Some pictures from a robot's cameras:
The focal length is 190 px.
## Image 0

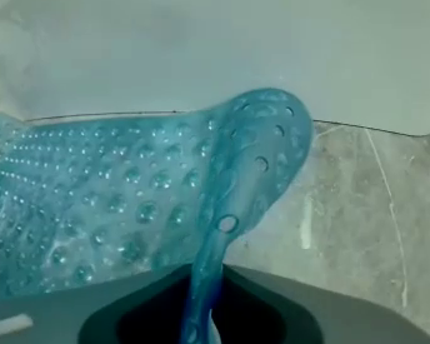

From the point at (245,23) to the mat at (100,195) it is 30.6 cm.
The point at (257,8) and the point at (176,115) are 21.4 cm apart.
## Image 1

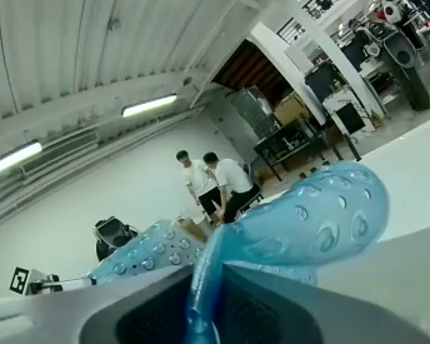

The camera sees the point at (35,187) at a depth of 286.1 cm.
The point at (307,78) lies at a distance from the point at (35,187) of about 624.8 cm.
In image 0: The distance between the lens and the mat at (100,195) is 25.2 cm.
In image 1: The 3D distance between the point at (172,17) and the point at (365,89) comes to 369.5 cm.
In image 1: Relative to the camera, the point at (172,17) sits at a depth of 258.6 cm.
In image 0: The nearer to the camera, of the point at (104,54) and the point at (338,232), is the point at (338,232).
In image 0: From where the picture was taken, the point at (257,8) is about 17.7 cm away.
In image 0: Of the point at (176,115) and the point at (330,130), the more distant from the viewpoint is the point at (176,115).
